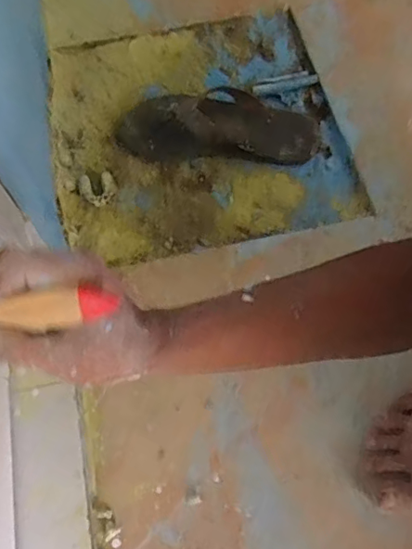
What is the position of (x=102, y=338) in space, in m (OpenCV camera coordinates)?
(-0.067, 0.040, 0.336)

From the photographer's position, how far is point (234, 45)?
841 mm

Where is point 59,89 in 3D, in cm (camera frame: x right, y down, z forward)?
(-23.1, -29.3, 79.7)

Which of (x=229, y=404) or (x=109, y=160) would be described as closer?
(x=229, y=404)

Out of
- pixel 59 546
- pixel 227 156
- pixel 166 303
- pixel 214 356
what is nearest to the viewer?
pixel 214 356

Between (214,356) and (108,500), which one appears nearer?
(214,356)

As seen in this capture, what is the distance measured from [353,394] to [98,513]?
12.05 inches

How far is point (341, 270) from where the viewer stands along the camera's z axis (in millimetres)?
387

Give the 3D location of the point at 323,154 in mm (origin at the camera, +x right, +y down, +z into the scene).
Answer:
(169, -174, 744)

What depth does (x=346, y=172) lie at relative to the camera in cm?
72.4

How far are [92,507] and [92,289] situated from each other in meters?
0.347

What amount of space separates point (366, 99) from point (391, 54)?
0.151 m

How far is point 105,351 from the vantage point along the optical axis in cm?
33.8

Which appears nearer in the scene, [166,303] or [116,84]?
[166,303]

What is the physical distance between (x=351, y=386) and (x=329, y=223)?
0.715 ft

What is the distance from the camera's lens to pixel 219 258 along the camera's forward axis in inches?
26.39

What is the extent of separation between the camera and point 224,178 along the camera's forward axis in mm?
736

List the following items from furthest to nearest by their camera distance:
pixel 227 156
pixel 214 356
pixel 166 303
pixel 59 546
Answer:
pixel 227 156
pixel 166 303
pixel 59 546
pixel 214 356

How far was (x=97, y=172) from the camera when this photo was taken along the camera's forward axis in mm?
740

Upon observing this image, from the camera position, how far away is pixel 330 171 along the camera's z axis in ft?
2.403

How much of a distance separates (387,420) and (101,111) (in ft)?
1.887

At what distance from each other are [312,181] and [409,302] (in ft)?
1.229

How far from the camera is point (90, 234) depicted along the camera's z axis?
2.310 feet
